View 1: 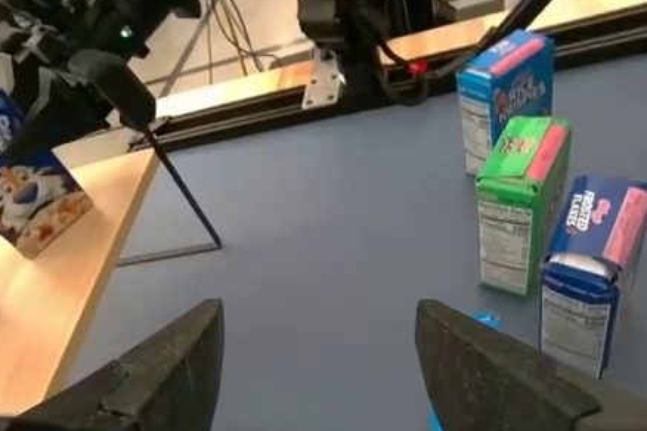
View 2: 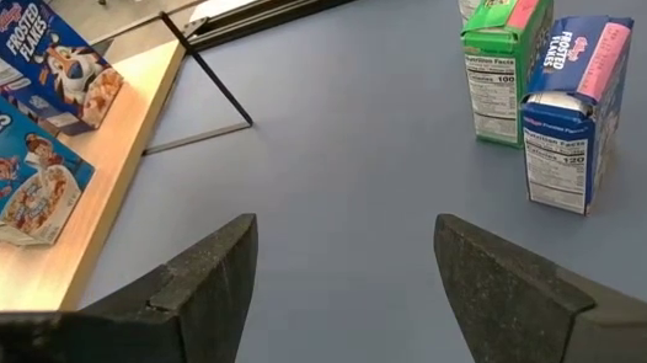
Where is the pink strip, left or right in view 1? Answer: right
